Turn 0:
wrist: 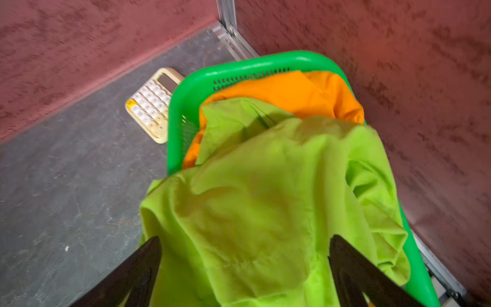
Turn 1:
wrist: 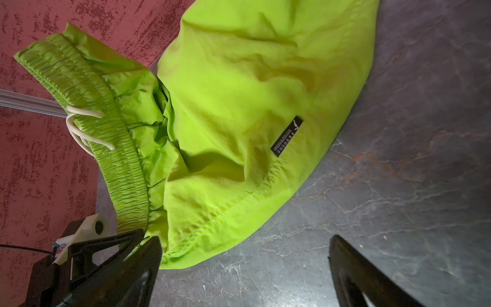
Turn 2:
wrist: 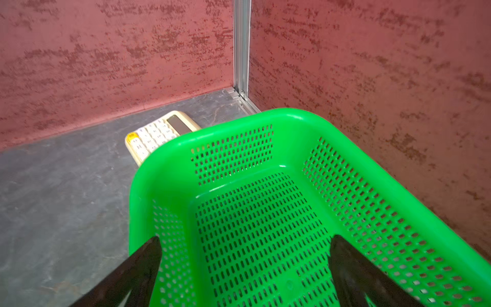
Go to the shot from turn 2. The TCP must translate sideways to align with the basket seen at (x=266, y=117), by 39 mm right.
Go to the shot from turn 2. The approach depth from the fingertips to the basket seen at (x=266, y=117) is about 191 mm.
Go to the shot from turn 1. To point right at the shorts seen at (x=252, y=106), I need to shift 13 mm right and 42 mm up.
